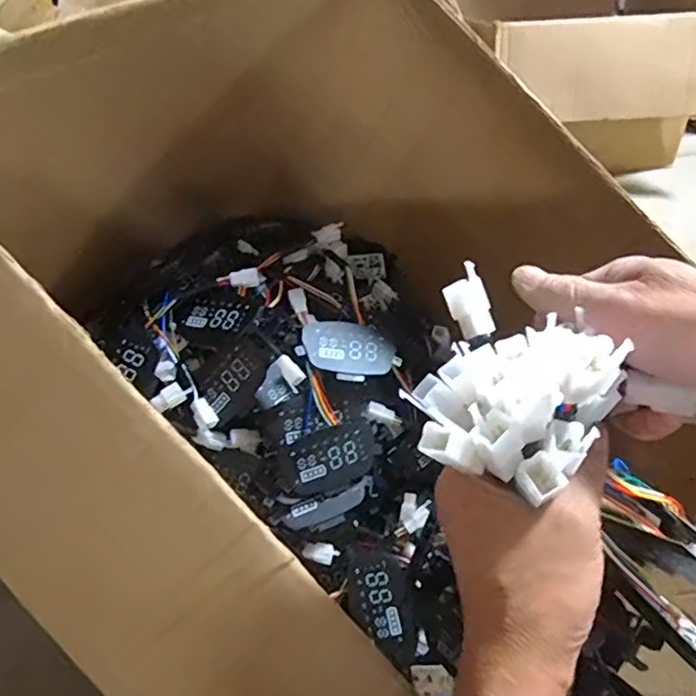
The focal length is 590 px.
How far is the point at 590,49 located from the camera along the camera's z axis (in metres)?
1.398

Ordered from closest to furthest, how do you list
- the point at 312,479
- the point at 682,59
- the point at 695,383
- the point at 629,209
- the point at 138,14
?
1. the point at 695,383
2. the point at 138,14
3. the point at 629,209
4. the point at 312,479
5. the point at 682,59

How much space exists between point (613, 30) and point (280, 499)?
1.334 m

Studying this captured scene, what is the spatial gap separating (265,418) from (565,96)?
1.307m

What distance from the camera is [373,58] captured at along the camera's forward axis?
61.9 centimetres

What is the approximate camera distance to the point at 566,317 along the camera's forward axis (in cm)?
29.8

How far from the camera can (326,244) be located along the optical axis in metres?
0.727

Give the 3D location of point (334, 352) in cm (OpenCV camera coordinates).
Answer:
(-1.4, 0.5, 63.0)

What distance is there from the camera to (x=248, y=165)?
31.20 inches

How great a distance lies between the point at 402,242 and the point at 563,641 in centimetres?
61.5

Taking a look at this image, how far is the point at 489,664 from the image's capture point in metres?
0.242

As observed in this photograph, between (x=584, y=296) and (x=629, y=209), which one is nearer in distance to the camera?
(x=584, y=296)

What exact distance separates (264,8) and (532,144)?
0.284m

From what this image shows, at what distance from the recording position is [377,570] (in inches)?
25.11

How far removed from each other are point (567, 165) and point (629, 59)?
107.4 centimetres

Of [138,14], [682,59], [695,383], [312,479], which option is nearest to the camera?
[695,383]

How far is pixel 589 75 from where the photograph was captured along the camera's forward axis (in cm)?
145.0

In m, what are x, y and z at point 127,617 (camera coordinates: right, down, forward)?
(-0.144, 0.175, 0.384)

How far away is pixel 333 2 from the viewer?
56.4cm

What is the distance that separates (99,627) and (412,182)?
56.6cm

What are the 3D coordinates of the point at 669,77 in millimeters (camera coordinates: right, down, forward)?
(767, -647, 1408)

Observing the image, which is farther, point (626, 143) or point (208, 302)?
point (626, 143)

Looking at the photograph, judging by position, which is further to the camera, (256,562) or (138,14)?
(138,14)
